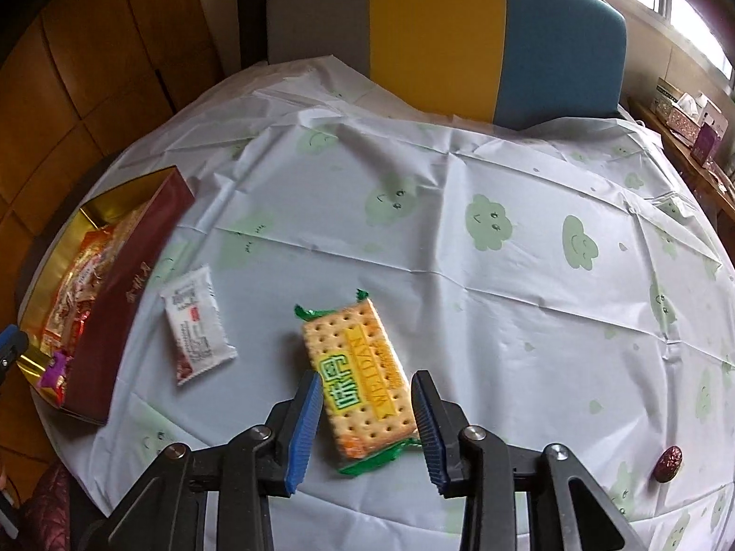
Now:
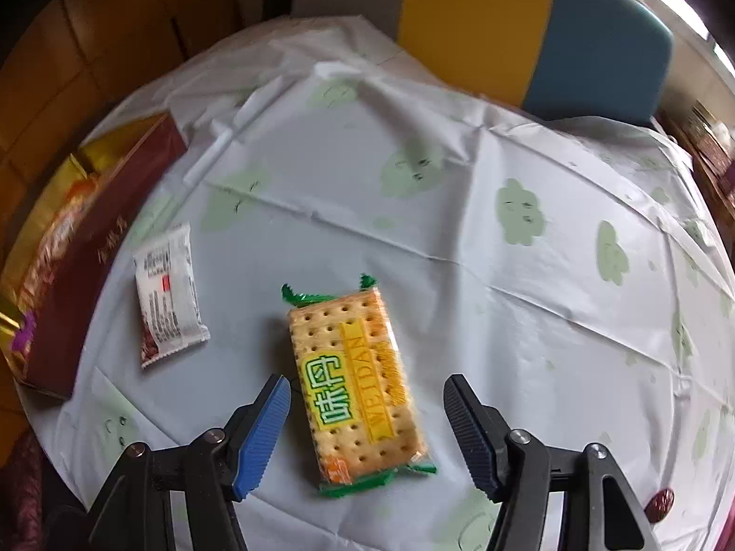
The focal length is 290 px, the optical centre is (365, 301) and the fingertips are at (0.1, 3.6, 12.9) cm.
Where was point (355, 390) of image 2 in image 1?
[361, 379]
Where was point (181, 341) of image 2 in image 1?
[212, 360]
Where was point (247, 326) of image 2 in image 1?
[268, 342]
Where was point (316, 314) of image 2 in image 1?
[323, 324]
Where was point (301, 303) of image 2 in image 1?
[311, 317]
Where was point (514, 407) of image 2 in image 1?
[501, 385]
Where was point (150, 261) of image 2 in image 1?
[178, 297]
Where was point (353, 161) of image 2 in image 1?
[341, 199]
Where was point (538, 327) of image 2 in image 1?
[514, 316]
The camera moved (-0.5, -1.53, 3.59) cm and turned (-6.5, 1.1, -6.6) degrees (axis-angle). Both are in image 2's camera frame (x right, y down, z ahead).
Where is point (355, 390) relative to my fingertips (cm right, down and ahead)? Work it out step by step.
Match in image 1: (361, 379)
Lens distortion: small
With the camera's turn undone = (361, 379) rotated by (6.5, -1.1, 6.6) degrees = (349, 343)
Disparity in y = 343 - 390 = -47 px
Pixels from centre = 343 - 301 = 42 px
Depth = (focal length * move down - pixels from centre * move ahead) / disparity = (290 * (-1.53) - 42 * 3.59) / (-47) = (-443.7 - 150.78) / (-47) = -594.48 / (-47) = 12.6 cm
Right of the camera = (x - centre x) * depth / focal length = (355 - 365) * 12.6 / 290 = -0.4 cm
Down from the camera = (y - centre y) * depth / focal length = (390 - 301) * 12.6 / 290 = 3.9 cm
Offset = (right, down, depth) - fingertips = (-0.4, 3.9, 12.6) - (0.1, 3.6, 12.9) = (-0.5, 0.3, -0.3) cm
Would closing now pinch that exact spot? yes
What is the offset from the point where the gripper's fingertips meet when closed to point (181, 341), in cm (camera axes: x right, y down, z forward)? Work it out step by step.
Match in image 1: (212, 360)
Lens distortion: significant, but it mostly cancels in the depth
With the camera's turn undone = (212, 360) rotated by (6.5, -1.1, 6.6) degrees = (203, 309)
Disparity in y = 309 - 341 = -32 px
Pixels from centre = 309 - 301 = 8 px
Depth = (focal length * move down - pixels from centre * move ahead) / disparity = (290 * (-1.53) - 8 * 3.59) / (-32) = (-443.7 - 28.72) / (-32) = -472.42 / (-32) = 14.8 cm
Right of the camera ~ -11.1 cm
Down from the camera ~ 2.5 cm
Offset = (right, down, depth) - fingertips = (-11.1, 2.5, 14.8) - (0.1, 3.6, 12.9) = (-11.2, -1.1, 1.9) cm
Would closing now pinch that exact spot? no
